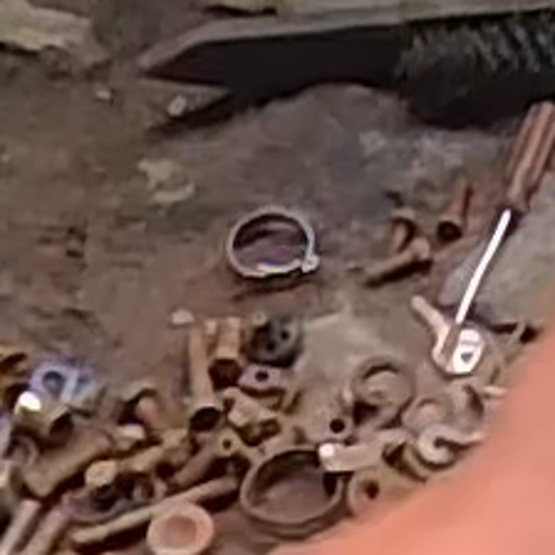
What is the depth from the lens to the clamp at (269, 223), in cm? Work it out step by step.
Opposite edges: (224, 244), (317, 244)
Actual span parallel to the image plane ≈ 4.3 cm
Span in the image = 317 - 224 = 93 px
Focal length ≈ 1580 px
Distance = focal length × actual span / span in the image = 1580 × 4.3 / 93 = 73.1 cm
